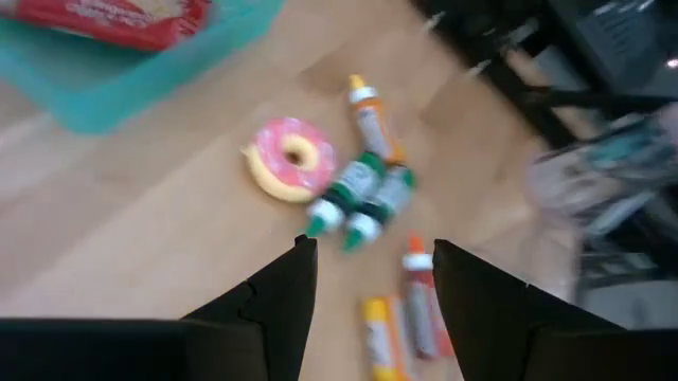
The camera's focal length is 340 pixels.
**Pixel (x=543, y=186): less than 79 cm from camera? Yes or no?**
Yes.

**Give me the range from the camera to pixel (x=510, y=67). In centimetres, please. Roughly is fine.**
58 cm.

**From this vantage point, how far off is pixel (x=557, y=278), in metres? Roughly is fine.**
0.48 m.

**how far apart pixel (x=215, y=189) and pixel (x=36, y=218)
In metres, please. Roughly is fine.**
0.12 m.

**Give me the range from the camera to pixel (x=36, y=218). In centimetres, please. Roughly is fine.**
23 cm.

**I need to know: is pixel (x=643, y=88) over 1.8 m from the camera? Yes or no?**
No.

